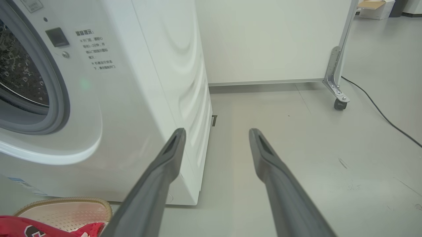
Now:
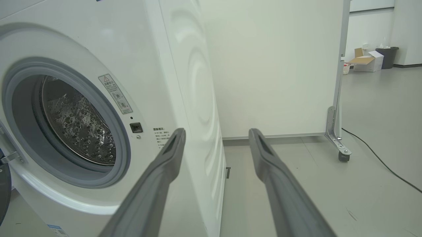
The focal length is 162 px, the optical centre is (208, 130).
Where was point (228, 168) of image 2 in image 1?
[214, 115]
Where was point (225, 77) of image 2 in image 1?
[211, 0]
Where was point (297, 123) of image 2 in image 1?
[295, 66]
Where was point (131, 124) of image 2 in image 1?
[48, 32]
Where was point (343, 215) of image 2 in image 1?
[332, 163]
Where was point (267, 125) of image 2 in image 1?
[261, 68]
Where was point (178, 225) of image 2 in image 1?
hidden
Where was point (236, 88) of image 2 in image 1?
[226, 17]
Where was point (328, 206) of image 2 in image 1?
[318, 155]
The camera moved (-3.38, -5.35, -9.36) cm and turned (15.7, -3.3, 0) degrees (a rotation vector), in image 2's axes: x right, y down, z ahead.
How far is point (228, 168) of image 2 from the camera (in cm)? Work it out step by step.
Same point in image 1: (214, 115)
Lens distortion: small
With the camera's turn undone = (214, 115) rotated by (-15.7, 3.3, 0) degrees = (224, 160)
Shift in y = 160 - 168 = -8 px, too small to triangulate
Depth by eye ≈ 88.8 cm
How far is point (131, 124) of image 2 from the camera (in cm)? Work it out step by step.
Same point in image 1: (48, 32)
Lens distortion: too large to triangulate
Depth by eye ≈ 32.2 cm
